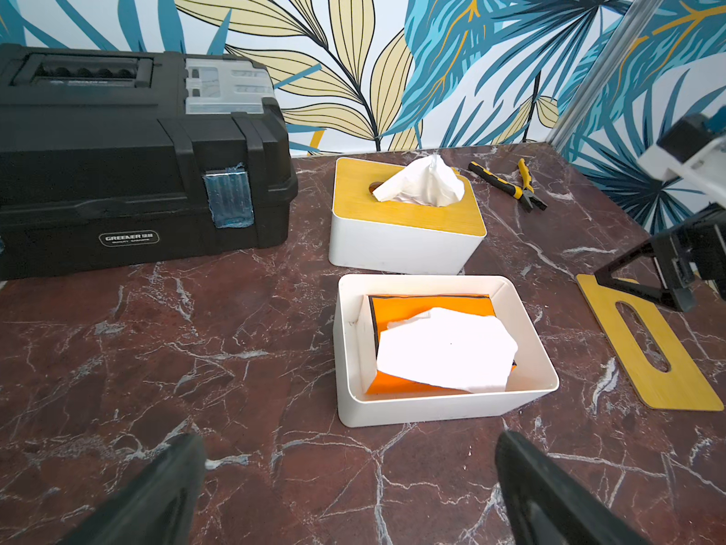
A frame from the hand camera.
The camera is separated from the spot at pixel (203, 317) by 373mm.
In this image, the depth of the spot at pixel (504, 436) is roughly 94mm.
Seen from the camera, the spot at pixel (156, 87) lies at a depth of 325mm.
The actual distance between the spot at pixel (203, 317) and the spot at pixel (171, 366) is close to 62mm.
The distance from the camera to the spot at pixel (333, 78) is 557mm.
In this image, the depth of the spot at pixel (628, 80) is roughly 718mm.
The distance between the lens and the spot at pixel (171, 366) is 333mm.
The picture puts the spot at pixel (74, 130) at a depth of 271mm.
